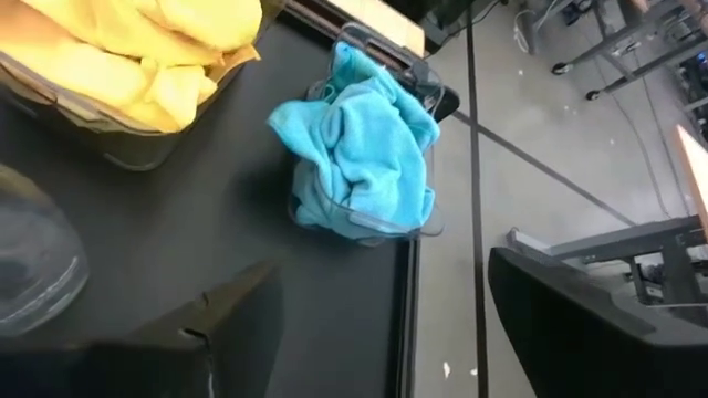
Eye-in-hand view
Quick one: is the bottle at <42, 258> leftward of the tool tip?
Yes.
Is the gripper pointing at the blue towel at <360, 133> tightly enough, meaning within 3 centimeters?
Yes.
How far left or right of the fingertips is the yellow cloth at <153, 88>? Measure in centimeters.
left: 16.6
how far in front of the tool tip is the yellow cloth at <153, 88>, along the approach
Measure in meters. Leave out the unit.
0.189
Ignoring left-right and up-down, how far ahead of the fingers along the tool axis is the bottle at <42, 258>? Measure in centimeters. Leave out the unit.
6.6
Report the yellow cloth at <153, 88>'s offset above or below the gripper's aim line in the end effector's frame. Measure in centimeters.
up: 4.0
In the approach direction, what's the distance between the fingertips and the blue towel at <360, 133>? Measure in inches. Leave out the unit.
10.9
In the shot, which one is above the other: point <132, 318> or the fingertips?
The fingertips.
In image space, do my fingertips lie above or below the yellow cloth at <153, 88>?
Below.
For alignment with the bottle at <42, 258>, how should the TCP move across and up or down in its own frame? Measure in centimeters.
left: 17.3, down: 3.6
